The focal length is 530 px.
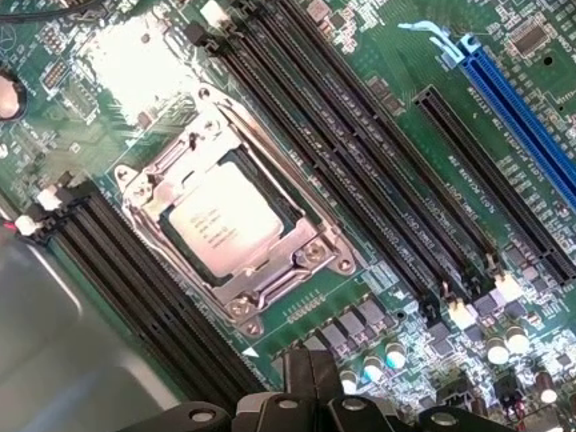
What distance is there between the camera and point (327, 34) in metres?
0.20

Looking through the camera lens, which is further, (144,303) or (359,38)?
(144,303)

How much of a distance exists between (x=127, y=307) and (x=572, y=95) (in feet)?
0.70

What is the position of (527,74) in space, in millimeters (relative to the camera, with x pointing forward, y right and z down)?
(192, 86, -51)

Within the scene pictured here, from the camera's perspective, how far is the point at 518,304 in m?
0.21

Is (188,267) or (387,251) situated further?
(188,267)

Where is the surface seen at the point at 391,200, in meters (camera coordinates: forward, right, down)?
(0.216, 0.042, -0.006)

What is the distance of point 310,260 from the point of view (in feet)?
0.74

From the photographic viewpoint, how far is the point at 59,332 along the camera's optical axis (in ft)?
0.80

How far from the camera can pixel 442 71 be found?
199 mm

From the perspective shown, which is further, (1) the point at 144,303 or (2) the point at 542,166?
(1) the point at 144,303

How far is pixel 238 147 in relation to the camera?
22.1 cm

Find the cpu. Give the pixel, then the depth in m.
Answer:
(231, 219), 0.228 m

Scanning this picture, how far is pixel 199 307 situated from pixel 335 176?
9.5cm

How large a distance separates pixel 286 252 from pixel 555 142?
112 mm

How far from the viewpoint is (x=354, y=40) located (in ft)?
0.67

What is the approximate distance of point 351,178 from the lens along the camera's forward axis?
21.3cm

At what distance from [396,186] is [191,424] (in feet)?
0.45
